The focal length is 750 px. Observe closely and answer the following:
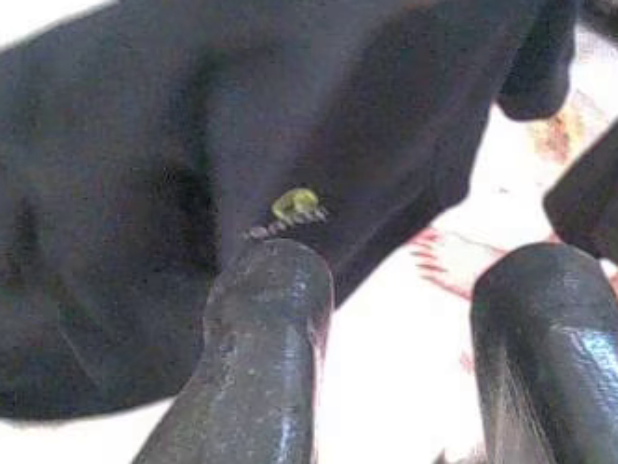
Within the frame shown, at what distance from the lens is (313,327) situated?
87mm

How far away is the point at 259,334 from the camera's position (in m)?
0.075

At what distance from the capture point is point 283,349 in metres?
0.074

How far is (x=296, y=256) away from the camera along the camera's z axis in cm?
10.0

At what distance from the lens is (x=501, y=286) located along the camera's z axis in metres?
0.091

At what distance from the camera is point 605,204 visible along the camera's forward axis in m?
0.769
